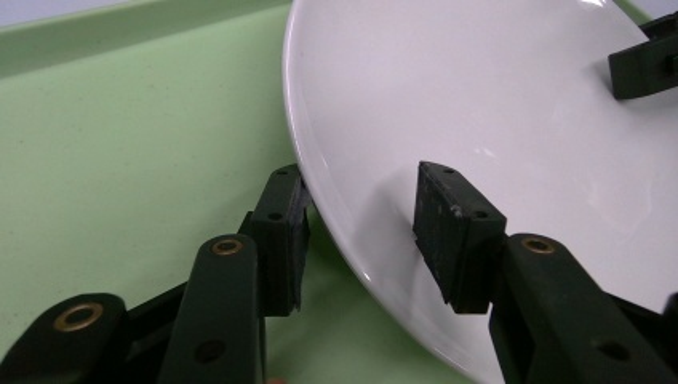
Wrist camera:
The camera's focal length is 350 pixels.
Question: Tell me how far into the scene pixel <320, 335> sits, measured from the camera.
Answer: 104 millimetres, roughly.

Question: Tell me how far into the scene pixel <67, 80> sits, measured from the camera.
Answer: 118 millimetres, roughly.

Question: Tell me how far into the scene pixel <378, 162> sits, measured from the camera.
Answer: 112 millimetres, roughly.

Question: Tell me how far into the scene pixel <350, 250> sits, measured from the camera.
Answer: 90 millimetres, roughly.

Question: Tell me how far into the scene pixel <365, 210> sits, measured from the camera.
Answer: 101 millimetres, roughly.

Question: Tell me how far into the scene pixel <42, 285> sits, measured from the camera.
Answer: 90 millimetres, roughly.

